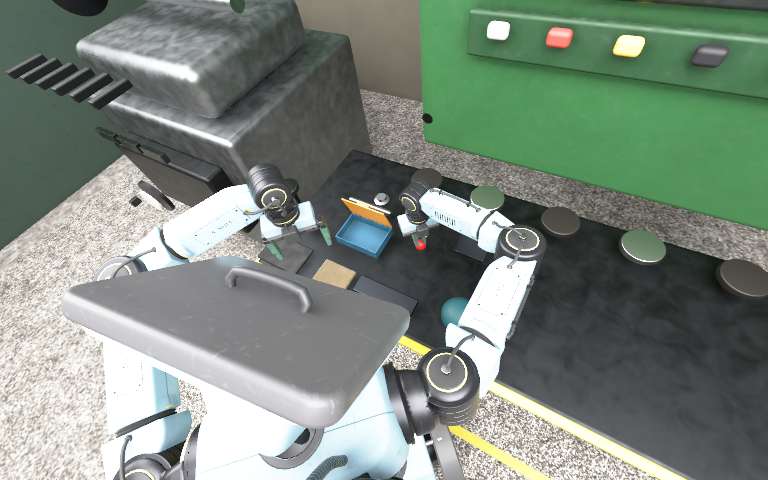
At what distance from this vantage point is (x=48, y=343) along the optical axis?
6.661 ft

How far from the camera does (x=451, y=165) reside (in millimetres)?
2437

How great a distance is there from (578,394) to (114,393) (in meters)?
0.950

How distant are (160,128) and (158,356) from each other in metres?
1.659

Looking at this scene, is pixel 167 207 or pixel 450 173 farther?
pixel 450 173

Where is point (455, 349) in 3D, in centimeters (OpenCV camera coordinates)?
(11.2, 17.1, 52.7)

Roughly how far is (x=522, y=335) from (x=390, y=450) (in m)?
0.584

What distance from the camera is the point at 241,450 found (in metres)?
0.468

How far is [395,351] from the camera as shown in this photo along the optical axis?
1.743 meters

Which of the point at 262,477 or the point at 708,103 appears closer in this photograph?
the point at 262,477

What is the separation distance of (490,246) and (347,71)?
4.857ft

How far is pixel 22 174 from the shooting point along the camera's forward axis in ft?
8.176

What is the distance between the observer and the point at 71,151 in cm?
269.4

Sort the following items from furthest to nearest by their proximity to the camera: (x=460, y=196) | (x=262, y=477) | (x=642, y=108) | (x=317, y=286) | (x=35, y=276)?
(x=35, y=276) → (x=460, y=196) → (x=642, y=108) → (x=262, y=477) → (x=317, y=286)

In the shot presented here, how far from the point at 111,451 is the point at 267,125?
1271mm

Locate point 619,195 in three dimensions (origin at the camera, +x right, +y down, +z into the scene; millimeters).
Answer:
(1469, -278, 2109)

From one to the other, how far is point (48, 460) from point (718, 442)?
2627mm

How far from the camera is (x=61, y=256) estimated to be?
241.9 cm

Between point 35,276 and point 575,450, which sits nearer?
point 575,450

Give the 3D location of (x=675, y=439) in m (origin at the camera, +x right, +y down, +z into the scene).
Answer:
(0.643, 0.440, 0.745)

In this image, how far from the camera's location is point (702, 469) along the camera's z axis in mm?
712

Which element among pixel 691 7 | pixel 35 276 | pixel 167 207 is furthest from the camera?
pixel 35 276

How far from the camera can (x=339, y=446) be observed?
456 millimetres
